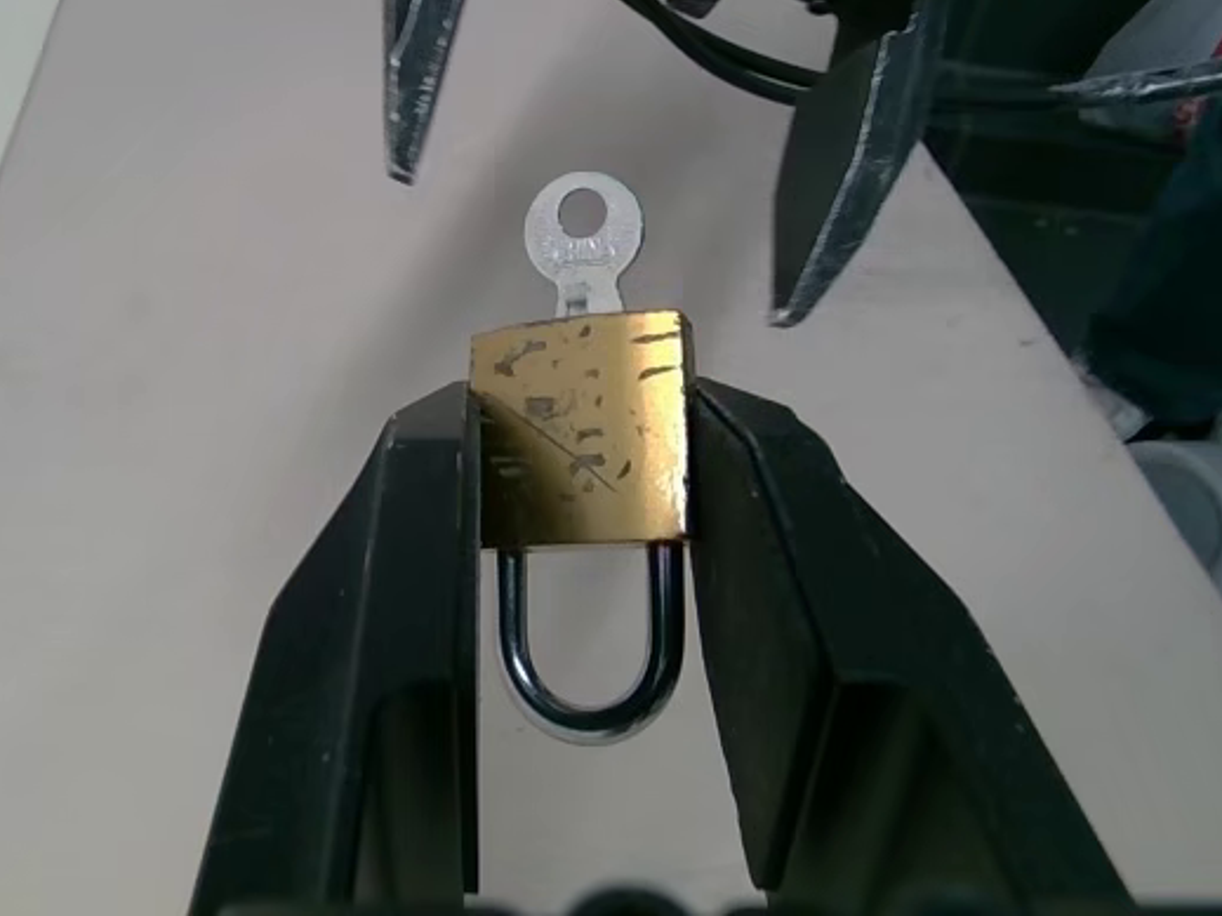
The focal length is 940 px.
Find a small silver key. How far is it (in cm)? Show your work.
Position in the image: (585, 267)
Endpoints: (526, 244), (641, 244)
Size in pixels = 641 - 526 = 115 px
Physical size ~ 1.4 cm
Depth = focal length * physical size / size in pixels = 940 * 1.4 / 115 = 11.4 cm
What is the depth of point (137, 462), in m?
0.282
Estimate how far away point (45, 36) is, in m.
0.432
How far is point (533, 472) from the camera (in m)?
0.093
